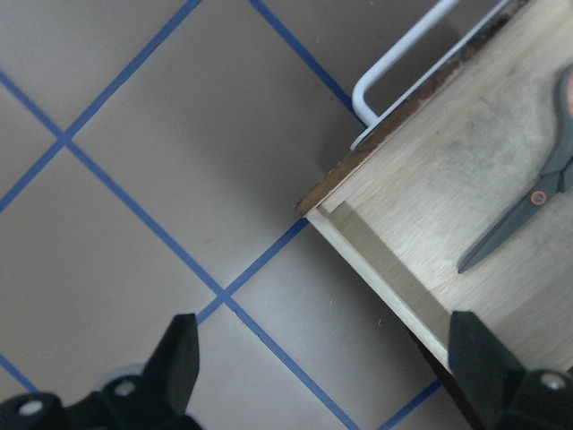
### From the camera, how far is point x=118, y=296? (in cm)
45.7 cm

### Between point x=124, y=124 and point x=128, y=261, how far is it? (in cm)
14.5 cm

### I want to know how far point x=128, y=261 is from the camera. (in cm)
45.2 cm

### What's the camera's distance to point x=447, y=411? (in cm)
47.0 cm

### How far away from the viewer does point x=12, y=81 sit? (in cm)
42.8 cm

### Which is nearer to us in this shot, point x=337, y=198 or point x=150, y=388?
point x=150, y=388

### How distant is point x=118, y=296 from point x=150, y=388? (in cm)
39.6 cm

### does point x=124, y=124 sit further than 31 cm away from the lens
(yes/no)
yes

